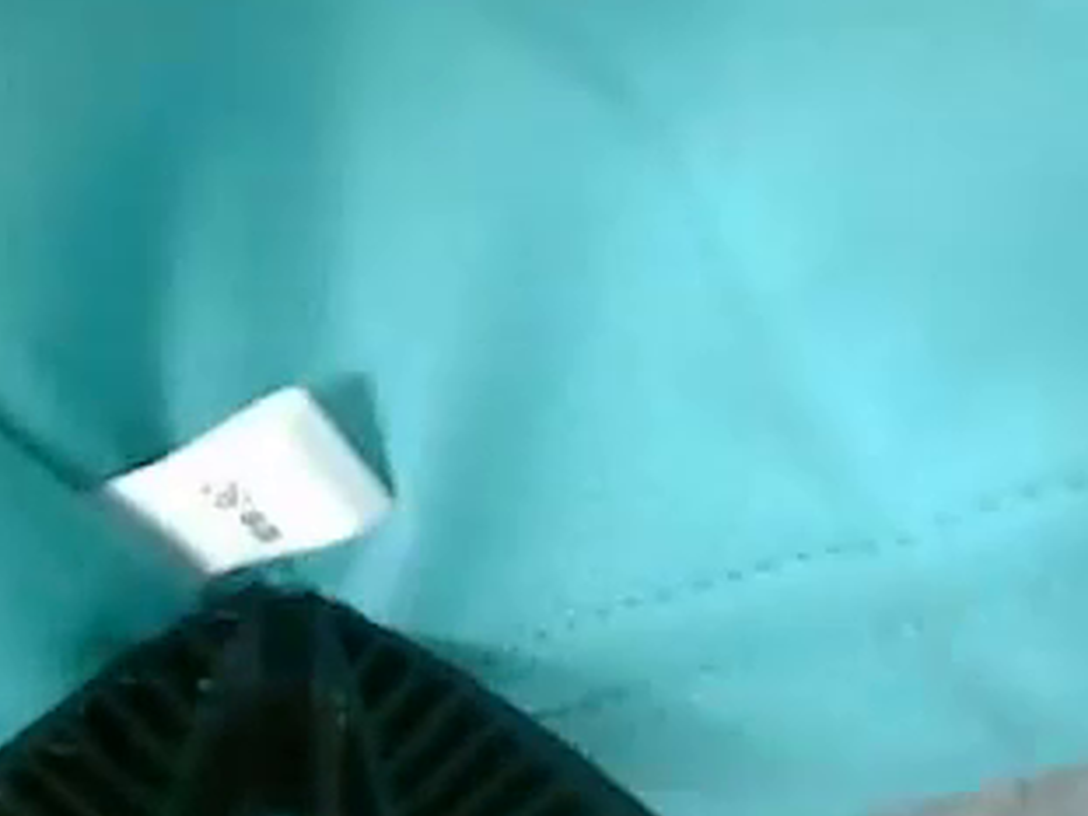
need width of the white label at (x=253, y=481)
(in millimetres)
16 mm

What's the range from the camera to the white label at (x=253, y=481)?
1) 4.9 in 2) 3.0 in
1

